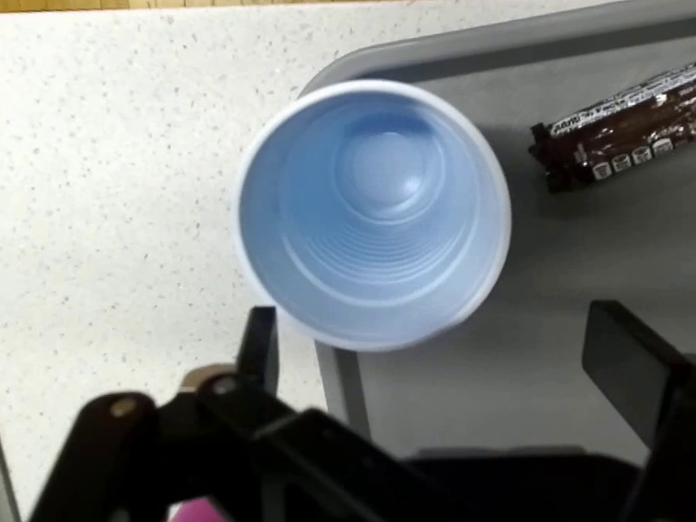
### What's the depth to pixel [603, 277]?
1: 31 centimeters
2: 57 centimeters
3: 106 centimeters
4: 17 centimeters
1

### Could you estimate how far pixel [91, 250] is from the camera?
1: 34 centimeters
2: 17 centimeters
1

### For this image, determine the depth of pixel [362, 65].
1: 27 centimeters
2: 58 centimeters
1

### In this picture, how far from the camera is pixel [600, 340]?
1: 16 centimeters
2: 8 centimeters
1

